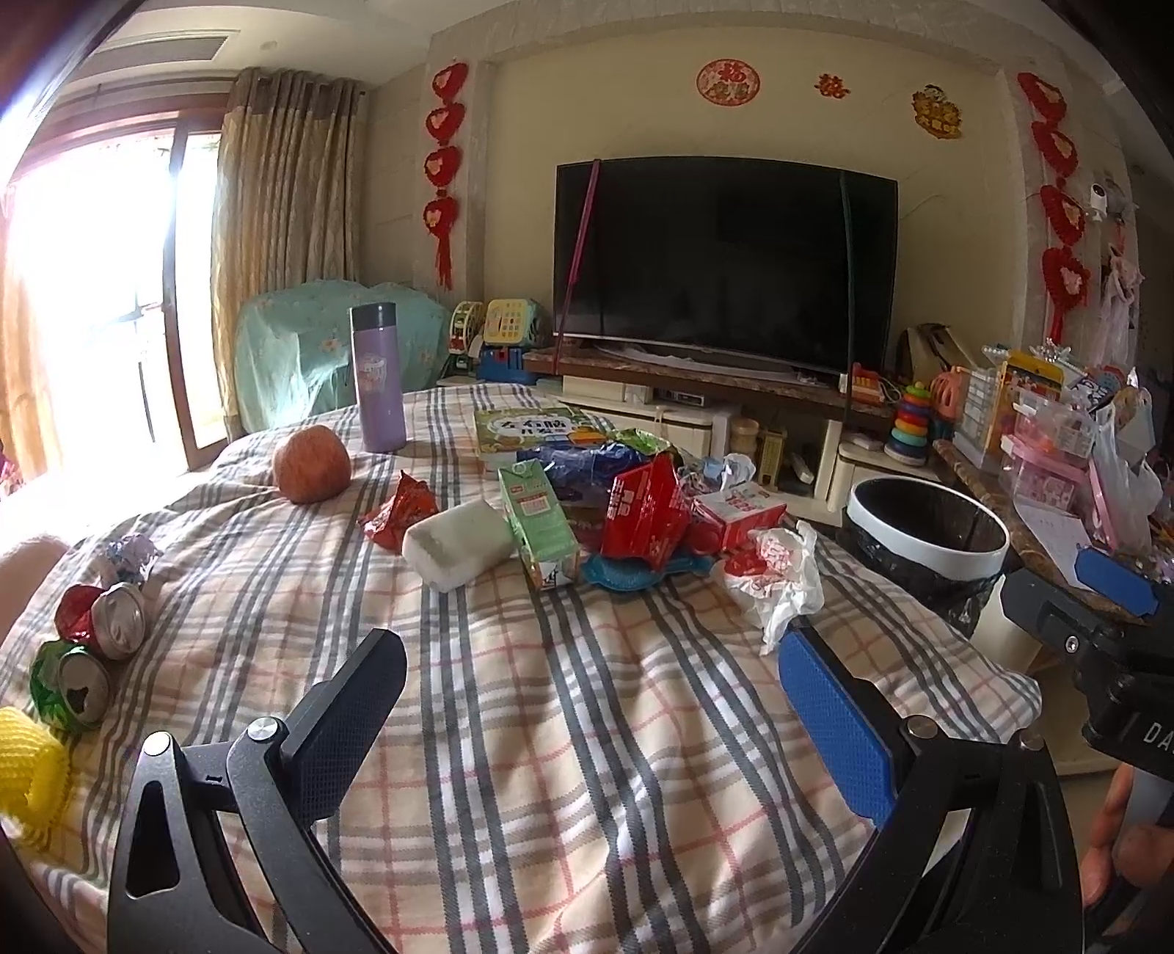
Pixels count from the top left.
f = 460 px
Working rightmost-first in the camera view, which should be grasped before the other, the green book or the orange-red fruit seen at <312, 464>?
Answer:
the green book
If the blue plastic lid is going to bump into the purple flask by moving sideways, it has to move which way in the picture, left or right?
Answer:
left
If this photo were rotated 360 degrees, which side would the purple flask be on, left or right?
Answer:
left
From the camera's angle, does the orange-red fruit seen at <312, 464> head right if it's pushed away from the blue plastic lid?
Answer:
no
If the camera fired its flash, would the purple flask catch less of that light than the small red packet seen at <400, 509>?
Answer:
yes
Would the blue plastic lid need a longer hook than the purple flask to pull it in to the camera?
Answer:
no
